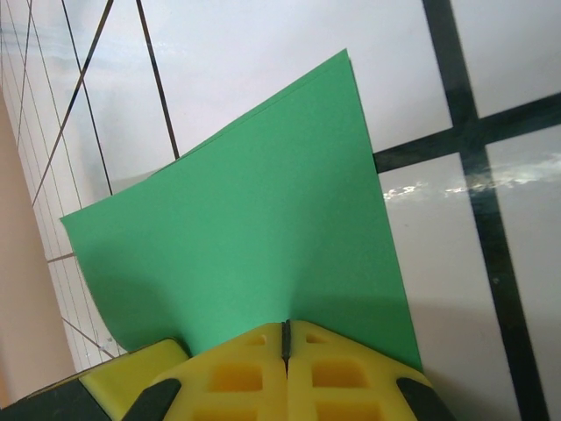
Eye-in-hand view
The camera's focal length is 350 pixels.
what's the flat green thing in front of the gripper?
a sheet of paper

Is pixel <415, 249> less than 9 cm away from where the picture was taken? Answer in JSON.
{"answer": true}

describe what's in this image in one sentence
A yellow gripper is at the edge of a green sheet that looks like paper, over a white tiled surface with dark grout lines.

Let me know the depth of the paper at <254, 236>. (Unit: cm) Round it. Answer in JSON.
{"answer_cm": 10}

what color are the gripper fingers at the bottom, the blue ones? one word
Yellow

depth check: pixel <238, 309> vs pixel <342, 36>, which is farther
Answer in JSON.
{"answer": "pixel <238, 309>"}

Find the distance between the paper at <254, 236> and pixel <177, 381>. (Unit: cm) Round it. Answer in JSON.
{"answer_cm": 4}

